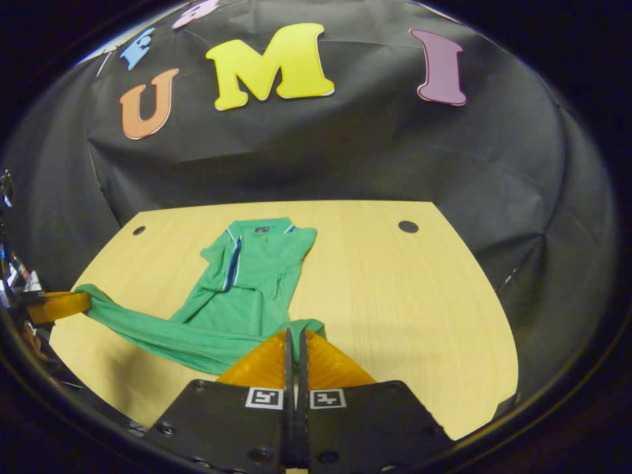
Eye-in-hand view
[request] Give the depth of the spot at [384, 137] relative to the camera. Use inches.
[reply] 19.1 in
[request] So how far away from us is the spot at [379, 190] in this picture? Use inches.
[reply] 23.8 in
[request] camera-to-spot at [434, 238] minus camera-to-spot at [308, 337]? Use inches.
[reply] 13.3 in
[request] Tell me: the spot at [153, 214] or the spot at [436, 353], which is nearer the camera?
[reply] The spot at [436, 353]
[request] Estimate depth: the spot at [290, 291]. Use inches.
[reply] 13.8 in
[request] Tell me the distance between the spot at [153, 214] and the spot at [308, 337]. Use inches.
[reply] 31.6 in
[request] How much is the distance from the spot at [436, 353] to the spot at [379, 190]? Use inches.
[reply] 20.2 in
